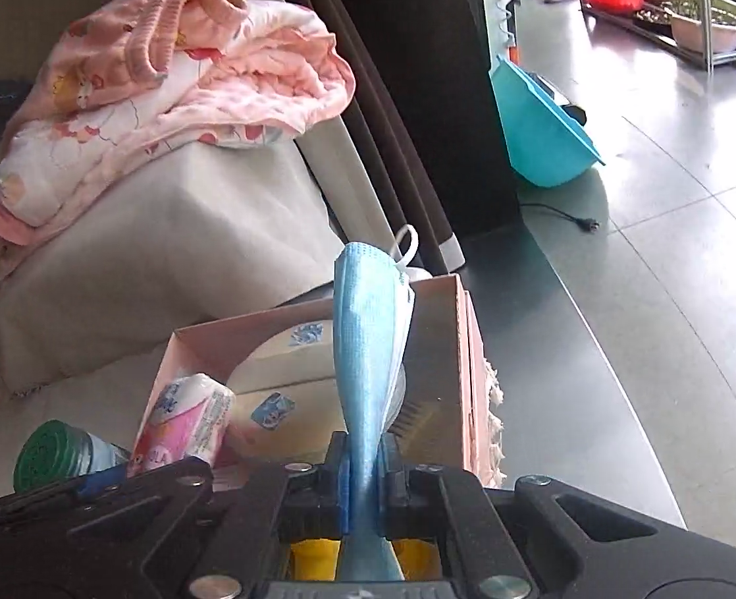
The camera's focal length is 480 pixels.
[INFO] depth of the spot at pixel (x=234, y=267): 33.4 cm.
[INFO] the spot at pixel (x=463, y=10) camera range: 76.4 cm.
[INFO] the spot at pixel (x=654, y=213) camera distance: 101.8 cm.
